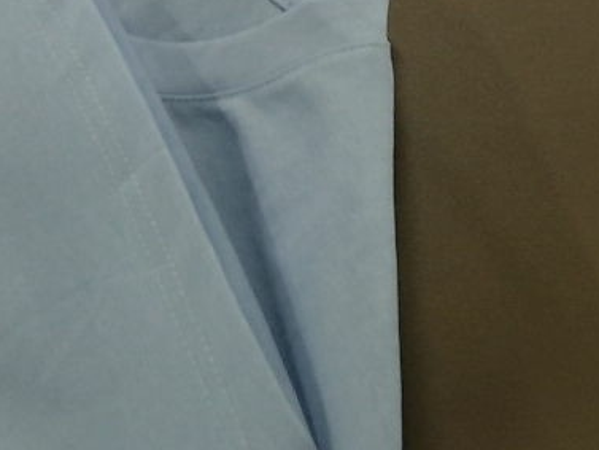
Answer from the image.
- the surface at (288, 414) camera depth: 18.0 cm.
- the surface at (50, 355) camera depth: 19.9 cm.
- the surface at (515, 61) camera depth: 21.1 cm.
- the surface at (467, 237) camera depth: 20.6 cm.
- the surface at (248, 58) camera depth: 21.6 cm.
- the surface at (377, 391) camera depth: 18.0 cm.
